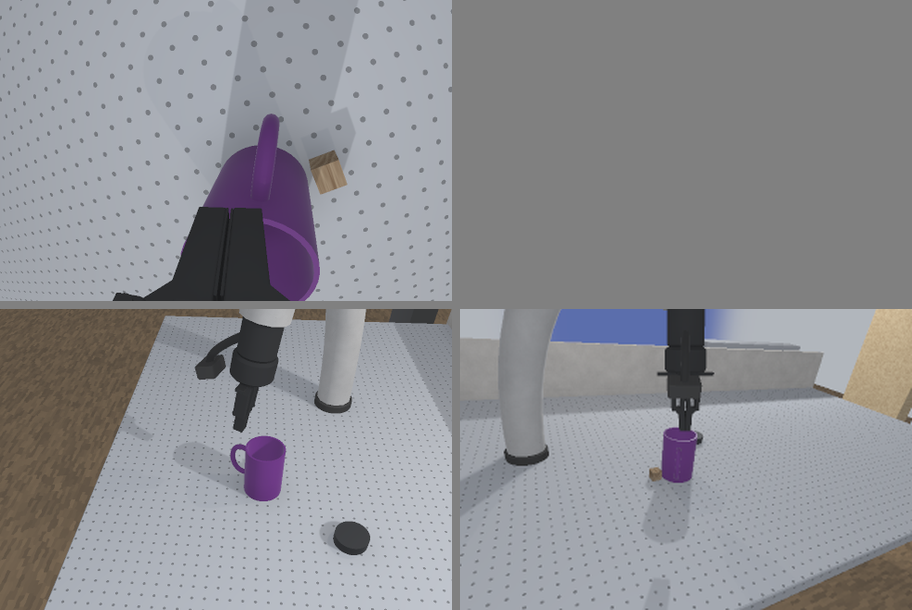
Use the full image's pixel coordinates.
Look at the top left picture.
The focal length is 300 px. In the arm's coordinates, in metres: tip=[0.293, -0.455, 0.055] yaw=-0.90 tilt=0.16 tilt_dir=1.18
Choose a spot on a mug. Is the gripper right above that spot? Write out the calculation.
Mug: pixel (275, 208)
Spot straight below the gripper: (261, 126)
Error right in the image ≈ 0.014 m
Error up in the image ≈ -0.018 m
Image right, in the arm's axes = (cos(yaw), sin(yaw)) = (cos(-0.90), sin(-0.90)) = (0.622, -0.783)
Image up, in the arm's axes = (-sin(yaw), cos(yaw)) = (0.783, 0.622)
Move = error right × image right + error up × image up = 0.014 × (0.622, -0.783) + (-0.018) × (0.783, 0.622) = (-0.005, -0.022) m
Target = tip + move = (0.293, -0.455) + (-0.005, -0.022) = (0.288, -0.477) m
Distance to move = √((-0.005)² + (-0.022)²) = 0.023 m
Lined up (within 0.02 m)? 0.023 ≥ 0.02, so no
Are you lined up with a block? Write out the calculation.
Block: pixel (327, 172)
Spot straight below the gripper: (261, 126)
Error right in the image ≈ 0.049 m
Error up in the image ≈ -0.027 m
Image right, in the arm's axes = (cos(yaw), sin(yaw)) = (cos(-0.90), sin(-0.90)) = (0.622, -0.783)
Image up, in the arm's axes = (-sin(yaw), cos(yaw)) = (0.783, 0.622)
Move = error right × image right + error up × image up = 0.049 × (0.622, -0.783) + (-0.027) × (0.783, 0.622) = (0.009, -0.055) m
Target = tip + move = (0.293, -0.455) + (0.009, -0.055) = (0.302, -0.510) m
Distance to move = √(0.009² + (-0.055)²) = 0.056 m
Lined up (within 0.02 m)? 0.056 ≥ 0.02, so no
